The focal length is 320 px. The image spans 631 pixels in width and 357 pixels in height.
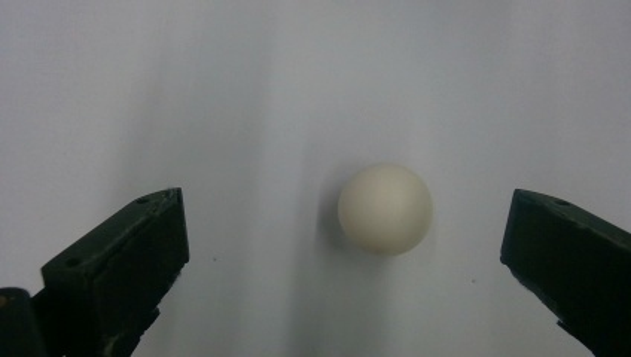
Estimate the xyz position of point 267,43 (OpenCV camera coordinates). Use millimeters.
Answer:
(-28, -77, 183)

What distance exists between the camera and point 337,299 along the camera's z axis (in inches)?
6.28

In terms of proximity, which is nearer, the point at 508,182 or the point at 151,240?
the point at 151,240

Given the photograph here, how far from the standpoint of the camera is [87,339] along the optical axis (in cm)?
5.5

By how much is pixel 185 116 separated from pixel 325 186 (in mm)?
87

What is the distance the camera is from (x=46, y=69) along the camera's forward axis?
0.191 m

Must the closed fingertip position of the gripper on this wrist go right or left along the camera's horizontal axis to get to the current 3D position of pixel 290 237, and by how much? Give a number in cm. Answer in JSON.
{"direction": "left", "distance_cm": 2.2}

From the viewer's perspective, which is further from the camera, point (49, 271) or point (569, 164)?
point (569, 164)

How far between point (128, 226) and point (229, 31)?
0.500 feet

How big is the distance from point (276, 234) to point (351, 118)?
7.3 cm

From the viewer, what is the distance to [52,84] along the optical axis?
0.621 ft

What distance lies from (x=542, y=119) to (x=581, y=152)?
2.5cm

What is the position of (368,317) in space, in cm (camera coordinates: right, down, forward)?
(2.6, 6.8, 15.7)

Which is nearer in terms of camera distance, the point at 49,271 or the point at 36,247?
the point at 49,271

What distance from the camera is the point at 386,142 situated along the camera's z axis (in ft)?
0.557

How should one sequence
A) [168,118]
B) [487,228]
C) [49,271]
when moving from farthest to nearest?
[168,118], [487,228], [49,271]

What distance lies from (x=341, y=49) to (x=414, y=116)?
5.5 cm

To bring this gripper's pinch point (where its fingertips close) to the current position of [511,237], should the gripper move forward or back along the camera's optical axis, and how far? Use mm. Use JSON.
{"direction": "back", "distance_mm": 38}

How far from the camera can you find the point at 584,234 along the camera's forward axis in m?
0.059

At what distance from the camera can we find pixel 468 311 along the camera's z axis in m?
0.155

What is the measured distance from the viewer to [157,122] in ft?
0.590

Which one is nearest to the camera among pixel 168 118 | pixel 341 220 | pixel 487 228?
pixel 341 220

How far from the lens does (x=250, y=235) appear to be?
0.167 meters

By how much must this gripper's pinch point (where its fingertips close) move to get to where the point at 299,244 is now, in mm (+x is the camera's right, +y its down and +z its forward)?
(-18, 26, 51)

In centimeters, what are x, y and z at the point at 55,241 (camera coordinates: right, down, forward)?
(-14.1, 3.4, 17.4)

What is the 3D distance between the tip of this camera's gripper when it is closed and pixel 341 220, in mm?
28

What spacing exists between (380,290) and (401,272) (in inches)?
0.53
